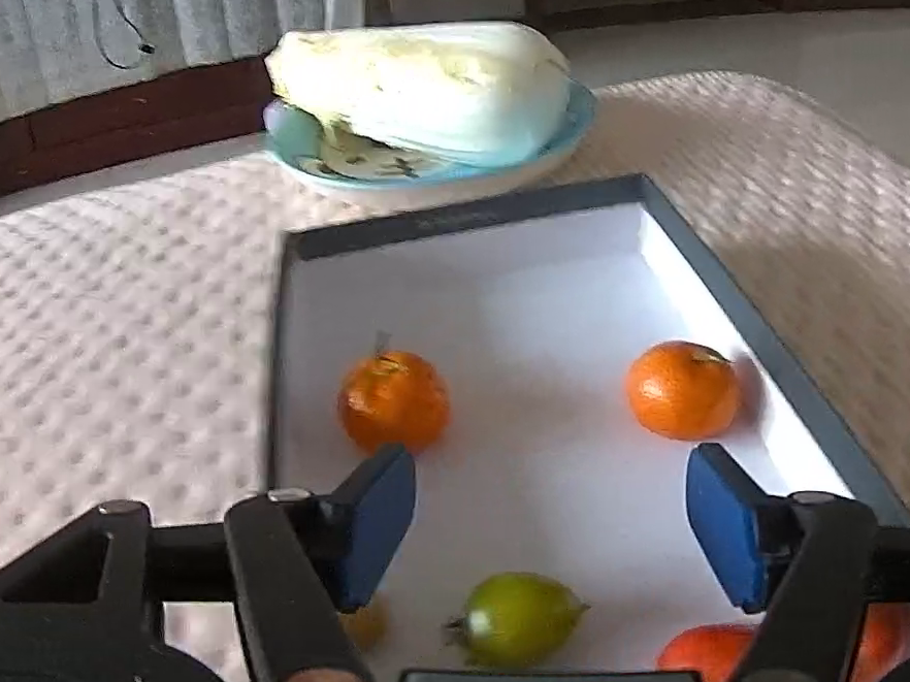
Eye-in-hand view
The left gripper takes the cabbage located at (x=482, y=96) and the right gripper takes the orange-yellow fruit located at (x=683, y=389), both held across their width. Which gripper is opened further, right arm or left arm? left arm
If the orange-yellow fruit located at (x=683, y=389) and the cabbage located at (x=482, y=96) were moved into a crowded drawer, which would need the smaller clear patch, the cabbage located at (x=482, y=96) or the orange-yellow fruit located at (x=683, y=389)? the orange-yellow fruit
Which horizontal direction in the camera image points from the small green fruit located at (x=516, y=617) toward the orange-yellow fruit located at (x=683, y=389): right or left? right
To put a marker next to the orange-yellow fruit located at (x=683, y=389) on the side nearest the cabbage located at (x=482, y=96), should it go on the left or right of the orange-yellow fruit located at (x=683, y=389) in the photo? left
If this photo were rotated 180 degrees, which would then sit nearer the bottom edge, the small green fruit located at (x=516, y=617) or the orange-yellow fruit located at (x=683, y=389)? the orange-yellow fruit
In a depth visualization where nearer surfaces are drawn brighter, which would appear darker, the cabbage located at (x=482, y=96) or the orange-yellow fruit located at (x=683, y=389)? the cabbage
